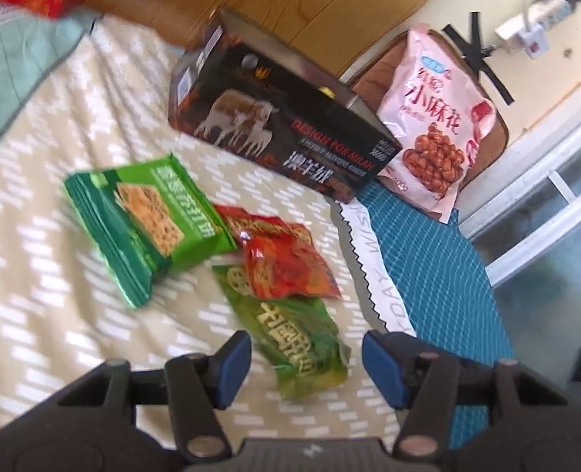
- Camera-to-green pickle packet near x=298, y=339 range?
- 18.4 centimeters.
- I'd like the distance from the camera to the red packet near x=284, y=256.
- 22.3 centimeters.
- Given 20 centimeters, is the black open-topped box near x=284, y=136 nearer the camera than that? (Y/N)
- N.
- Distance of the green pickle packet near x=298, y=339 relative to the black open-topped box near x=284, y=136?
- 17.0 centimeters.
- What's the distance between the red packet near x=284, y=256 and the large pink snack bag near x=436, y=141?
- 33.1 centimeters.
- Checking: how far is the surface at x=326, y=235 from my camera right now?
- 29.7 centimeters.
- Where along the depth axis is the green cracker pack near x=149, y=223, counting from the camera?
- 15.6 centimeters.
